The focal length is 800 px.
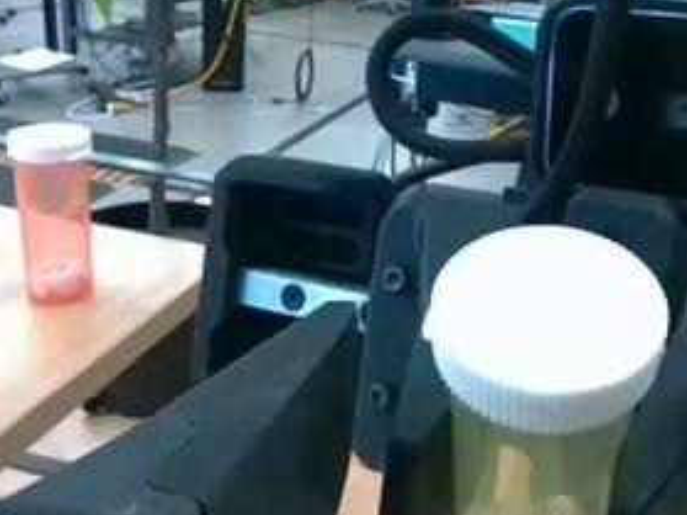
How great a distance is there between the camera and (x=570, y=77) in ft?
0.546

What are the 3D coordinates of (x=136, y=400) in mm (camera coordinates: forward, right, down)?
(488, -116, 81)

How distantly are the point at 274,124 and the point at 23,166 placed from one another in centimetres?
353.9

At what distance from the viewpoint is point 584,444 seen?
84 millimetres

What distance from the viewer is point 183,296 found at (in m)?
0.328

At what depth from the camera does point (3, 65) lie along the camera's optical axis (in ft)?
13.777

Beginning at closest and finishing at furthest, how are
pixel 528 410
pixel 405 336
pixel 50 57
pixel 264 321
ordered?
1. pixel 528 410
2. pixel 405 336
3. pixel 264 321
4. pixel 50 57

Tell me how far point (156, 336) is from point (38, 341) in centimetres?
4.0

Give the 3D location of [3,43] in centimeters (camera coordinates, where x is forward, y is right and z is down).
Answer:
(458.2, -183.9, -118.4)

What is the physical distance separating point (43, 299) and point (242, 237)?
14.4 centimetres

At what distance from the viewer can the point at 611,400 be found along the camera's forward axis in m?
0.080

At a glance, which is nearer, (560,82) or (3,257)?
(560,82)

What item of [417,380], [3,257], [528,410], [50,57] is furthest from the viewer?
[50,57]

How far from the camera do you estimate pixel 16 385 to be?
26.4 cm

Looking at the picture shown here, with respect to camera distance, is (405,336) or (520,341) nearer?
(520,341)

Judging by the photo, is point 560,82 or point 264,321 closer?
point 560,82

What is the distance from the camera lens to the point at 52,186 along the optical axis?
296 mm

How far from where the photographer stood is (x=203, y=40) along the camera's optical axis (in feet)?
13.688

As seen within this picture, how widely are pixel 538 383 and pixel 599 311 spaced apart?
12 mm

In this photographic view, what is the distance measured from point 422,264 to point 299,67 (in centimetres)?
455.7

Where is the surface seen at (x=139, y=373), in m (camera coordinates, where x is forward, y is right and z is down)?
(0.478, -0.113, 0.064)

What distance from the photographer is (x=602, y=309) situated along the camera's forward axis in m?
0.085

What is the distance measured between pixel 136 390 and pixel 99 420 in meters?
0.029
